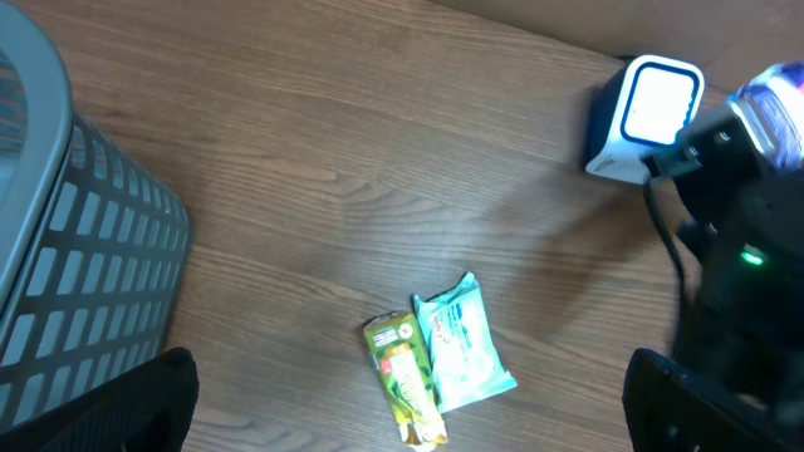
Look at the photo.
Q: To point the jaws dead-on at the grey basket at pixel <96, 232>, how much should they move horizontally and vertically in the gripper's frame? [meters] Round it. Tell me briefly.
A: Go 0.19 meters to the left and 0.04 meters down.
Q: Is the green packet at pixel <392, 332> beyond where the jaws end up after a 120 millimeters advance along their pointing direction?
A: yep
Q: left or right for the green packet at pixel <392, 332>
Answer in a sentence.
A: From the hand's current position, the green packet at pixel <392, 332> is to the left.
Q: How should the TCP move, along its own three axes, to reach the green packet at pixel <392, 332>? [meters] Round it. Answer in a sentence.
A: Move 0.01 meters to the left, 0.21 meters down and 0.26 meters forward.
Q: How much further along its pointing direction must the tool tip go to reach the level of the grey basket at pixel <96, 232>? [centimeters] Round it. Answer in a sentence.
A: Depth-wise, along the approach, the grey basket at pixel <96, 232> lies in front of the fingers by 15 centimeters.
